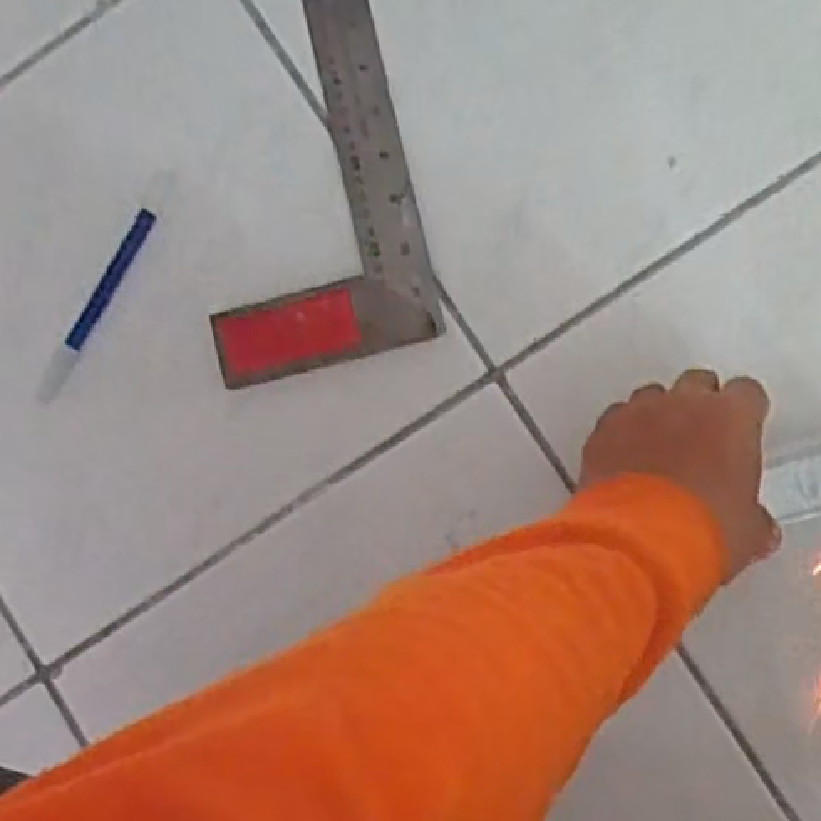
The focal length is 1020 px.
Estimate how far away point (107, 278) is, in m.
0.574
